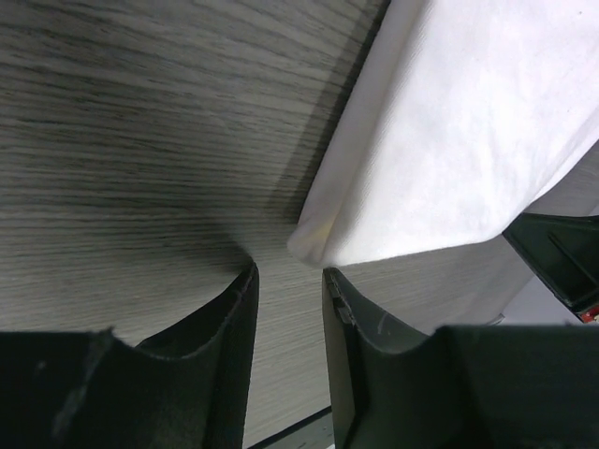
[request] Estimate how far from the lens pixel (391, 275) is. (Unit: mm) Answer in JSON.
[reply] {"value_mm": 245}
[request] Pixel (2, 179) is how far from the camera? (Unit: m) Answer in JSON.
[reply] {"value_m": 0.079}
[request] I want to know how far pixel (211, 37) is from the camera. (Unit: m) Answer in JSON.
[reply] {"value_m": 0.087}
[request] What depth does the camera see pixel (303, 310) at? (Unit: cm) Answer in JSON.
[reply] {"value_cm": 20.0}
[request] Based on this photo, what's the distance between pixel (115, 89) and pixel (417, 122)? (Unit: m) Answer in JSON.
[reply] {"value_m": 0.092}
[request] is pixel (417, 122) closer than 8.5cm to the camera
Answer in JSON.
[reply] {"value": false}
